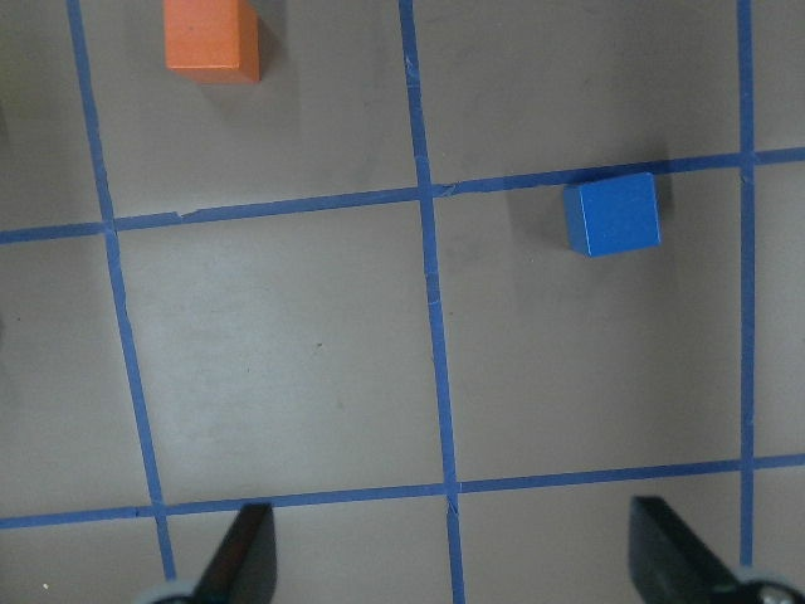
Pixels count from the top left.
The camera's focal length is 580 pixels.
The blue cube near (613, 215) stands 5.1 cm high.
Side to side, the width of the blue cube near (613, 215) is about 6.2 cm.
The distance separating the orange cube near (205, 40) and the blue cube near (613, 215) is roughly 29.1 cm.
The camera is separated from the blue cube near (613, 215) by 38.7 cm.
